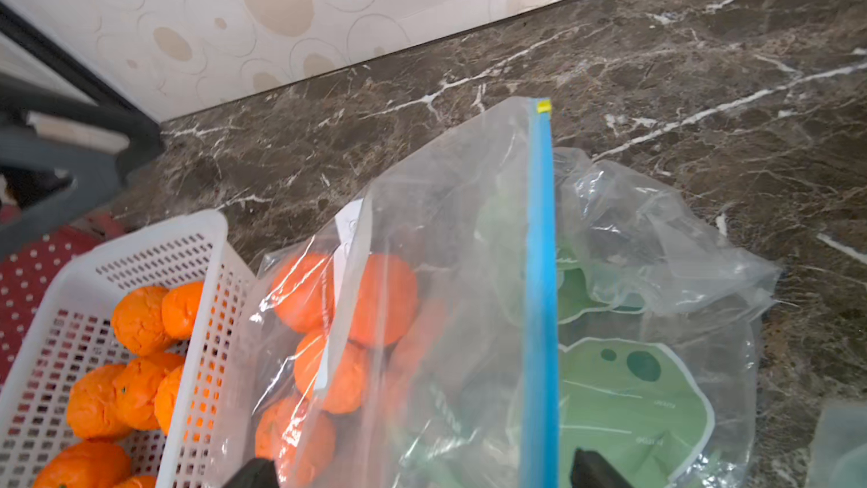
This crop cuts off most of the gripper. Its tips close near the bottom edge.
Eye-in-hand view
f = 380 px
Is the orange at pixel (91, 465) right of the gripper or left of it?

Left

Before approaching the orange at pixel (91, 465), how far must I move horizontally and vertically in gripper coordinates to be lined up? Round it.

Left: 31 centimetres and down: 23 centimetres

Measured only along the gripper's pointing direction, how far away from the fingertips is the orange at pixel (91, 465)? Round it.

17 centimetres

